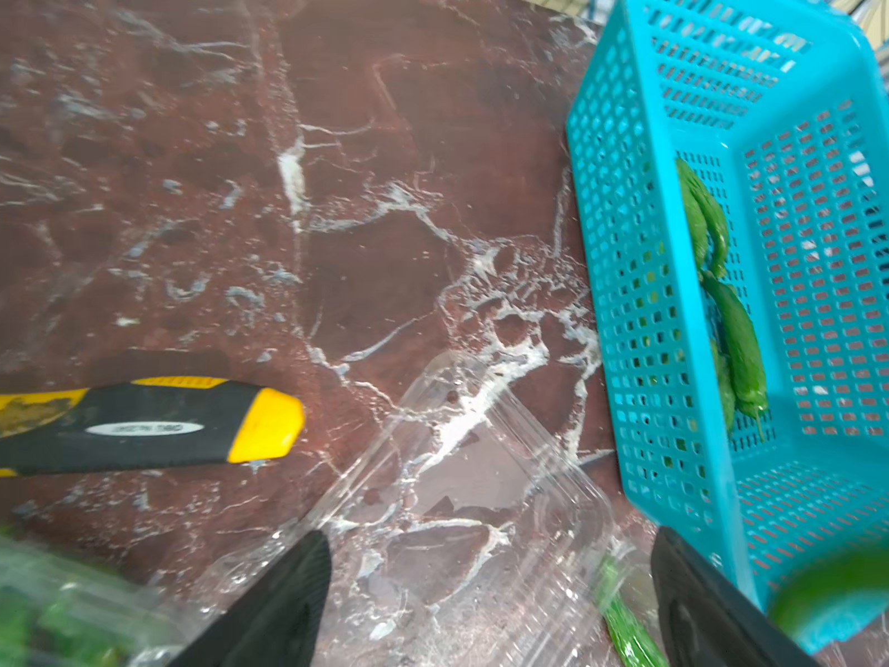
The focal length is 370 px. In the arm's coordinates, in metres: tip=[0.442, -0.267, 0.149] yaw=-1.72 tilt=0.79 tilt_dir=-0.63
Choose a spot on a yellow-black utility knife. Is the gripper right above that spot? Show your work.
Yellow-black utility knife: at (154, 422)
Going straight down, the gripper lands at: (392, 477)
Error right in the picture ≈ -0.103 m
Error up in the picture ≈ 0.029 m
Picture right, in the arm's axes = (cos(yaw), sin(yaw)) = (cos(-1.72), sin(-1.72)) = (-0.149, -0.989)
Picture up, in the arm's axes = (-sin(yaw), cos(yaw)) = (0.989, -0.149)
Move = error right × picture right + error up × picture up = -0.103 × (-0.149, -0.989) + 0.029 × (0.989, -0.149) = (0.044, 0.098) m
Target = tip + move = (0.442, -0.267) + (0.044, 0.098) = (0.486, -0.169) m
Length of the move = √(0.044² + 0.098²) = 0.107 m
Lined up (within 0.02 m)? 0.107 ≥ 0.02, so no
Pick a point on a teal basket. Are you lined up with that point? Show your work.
Teal basket: at (743, 86)
Going straight down, the gripper lands at: (392, 477)
Error right in the picture ≈ 0.267 m
Error up in the picture ≈ 0.285 m
Picture right, in the arm's axes = (cos(yaw), sin(yaw)) = (cos(-1.72), sin(-1.72)) = (-0.149, -0.989)
Picture up, in the arm's axes = (-sin(yaw), cos(yaw)) = (0.989, -0.149)
Move = error right × picture right + error up × picture up = 0.267 × (-0.149, -0.989) + 0.285 × (0.989, -0.149) = (0.242, -0.307) m
Target = tip + move = (0.442, -0.267) + (0.242, -0.307) = (0.684, -0.574) m
Length of the move = √(0.242² + (-0.307)²) = 0.391 m
Lined up (within 0.02 m)? 0.391 ≥ 0.02, so no
